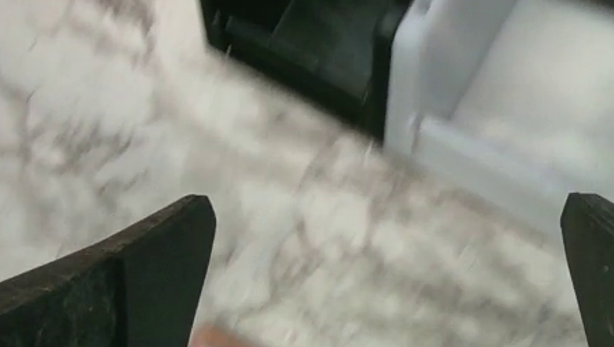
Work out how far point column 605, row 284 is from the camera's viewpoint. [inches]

around 4.5 inches

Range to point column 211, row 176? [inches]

around 14.0 inches

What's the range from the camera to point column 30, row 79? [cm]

around 43.7 centimetres

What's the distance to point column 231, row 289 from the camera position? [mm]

around 335 millimetres

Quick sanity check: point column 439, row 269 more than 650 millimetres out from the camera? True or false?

false

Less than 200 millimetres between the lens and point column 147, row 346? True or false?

true

